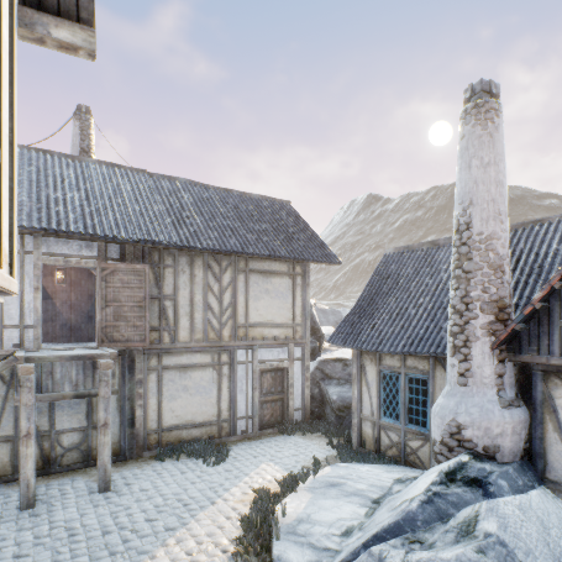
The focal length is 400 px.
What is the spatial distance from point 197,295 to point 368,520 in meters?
8.11

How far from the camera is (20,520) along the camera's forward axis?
7335 millimetres

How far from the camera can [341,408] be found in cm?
1309

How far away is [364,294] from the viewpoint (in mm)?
12091

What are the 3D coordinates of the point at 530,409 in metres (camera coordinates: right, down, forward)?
(4.26, 2.20, 6.29)

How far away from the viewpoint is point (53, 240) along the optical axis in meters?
10.3

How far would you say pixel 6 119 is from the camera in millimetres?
3896

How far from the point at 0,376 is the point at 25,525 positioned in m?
3.61

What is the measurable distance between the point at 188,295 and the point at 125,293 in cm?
179

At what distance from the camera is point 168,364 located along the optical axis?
11345mm

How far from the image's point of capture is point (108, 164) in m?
13.8

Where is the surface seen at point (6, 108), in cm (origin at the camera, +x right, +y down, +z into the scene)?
(-245, -152, 391)

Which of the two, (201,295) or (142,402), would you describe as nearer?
(142,402)

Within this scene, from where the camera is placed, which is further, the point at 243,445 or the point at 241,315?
the point at 241,315

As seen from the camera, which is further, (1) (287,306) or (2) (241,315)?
(1) (287,306)

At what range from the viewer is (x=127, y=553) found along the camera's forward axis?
6116mm

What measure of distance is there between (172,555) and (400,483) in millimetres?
4493

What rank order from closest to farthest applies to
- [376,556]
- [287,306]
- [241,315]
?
[376,556]
[241,315]
[287,306]

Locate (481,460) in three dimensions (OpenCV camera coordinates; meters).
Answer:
(3.32, 2.98, 6.08)

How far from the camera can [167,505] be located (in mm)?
7760

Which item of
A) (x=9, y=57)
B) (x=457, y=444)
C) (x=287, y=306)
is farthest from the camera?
(x=287, y=306)

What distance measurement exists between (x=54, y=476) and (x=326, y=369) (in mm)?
8977

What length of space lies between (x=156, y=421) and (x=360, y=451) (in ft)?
19.0
